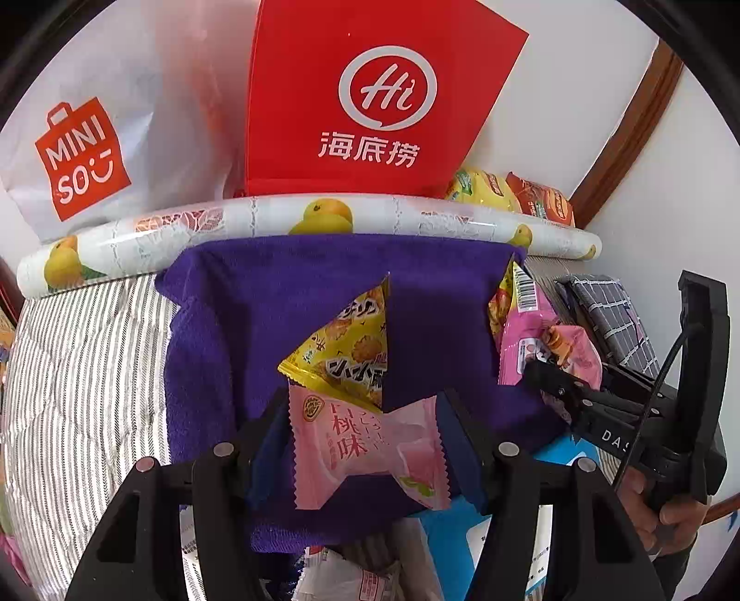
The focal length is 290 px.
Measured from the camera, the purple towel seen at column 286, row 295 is 22.1 cm away.
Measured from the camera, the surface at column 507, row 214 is 29.9 cm away.
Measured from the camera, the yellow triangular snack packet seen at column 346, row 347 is 16.7 cm away.
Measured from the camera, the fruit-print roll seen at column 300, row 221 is 21.1 cm away.
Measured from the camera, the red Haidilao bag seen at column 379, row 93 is 17.9 cm away.
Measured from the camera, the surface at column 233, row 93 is 20.1 cm away.
